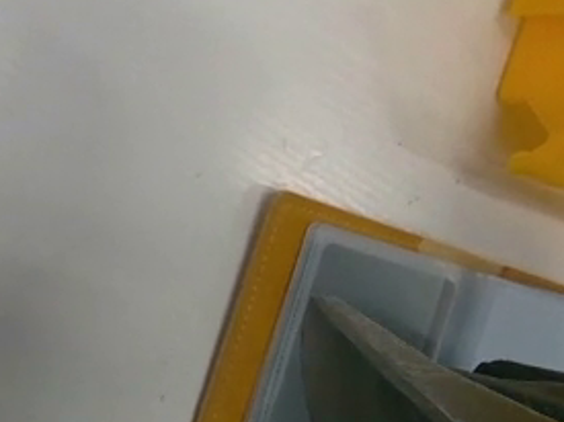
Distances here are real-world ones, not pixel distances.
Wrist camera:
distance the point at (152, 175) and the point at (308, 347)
10.2 centimetres
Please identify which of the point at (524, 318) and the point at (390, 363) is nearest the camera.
the point at (390, 363)
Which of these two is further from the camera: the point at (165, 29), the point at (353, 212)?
the point at (353, 212)
